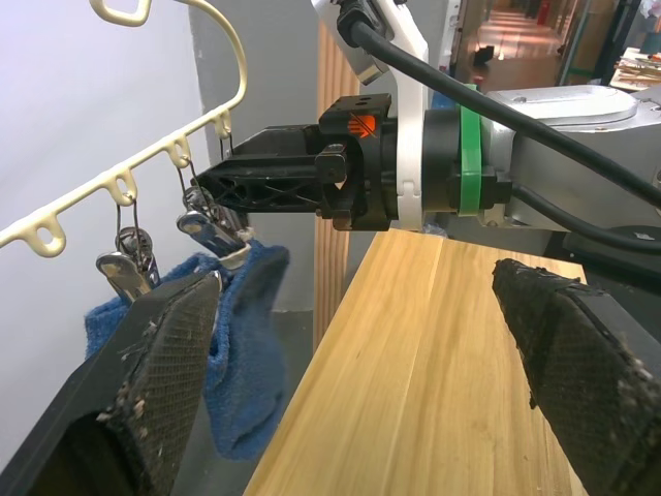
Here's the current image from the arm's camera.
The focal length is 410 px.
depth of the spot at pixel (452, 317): 47cm
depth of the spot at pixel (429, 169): 17cm
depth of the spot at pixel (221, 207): 19cm
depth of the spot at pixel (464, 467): 33cm
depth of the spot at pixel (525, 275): 9cm
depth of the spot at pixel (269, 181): 17cm
